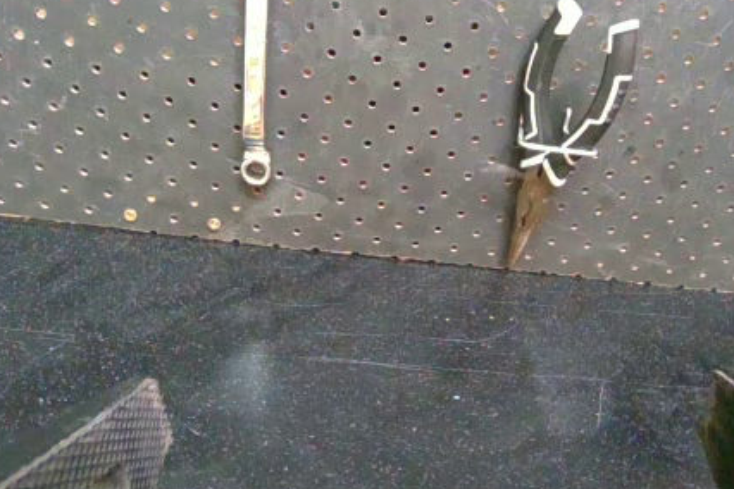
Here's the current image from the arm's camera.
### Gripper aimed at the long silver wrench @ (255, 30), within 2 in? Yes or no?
No.

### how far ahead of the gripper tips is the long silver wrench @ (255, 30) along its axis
Along the tool axis, the long silver wrench @ (255, 30) sits beyond the tool tip by 23.9 cm.

